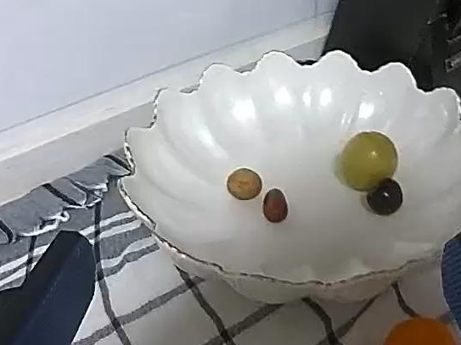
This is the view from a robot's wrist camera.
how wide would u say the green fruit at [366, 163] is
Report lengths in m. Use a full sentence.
A grasp on the green fruit at [366, 163] requires a jaw opening of about 0.051 m.

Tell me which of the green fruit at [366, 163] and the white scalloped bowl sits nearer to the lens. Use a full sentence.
Of the green fruit at [366, 163] and the white scalloped bowl, the lower depth value goes to the green fruit.

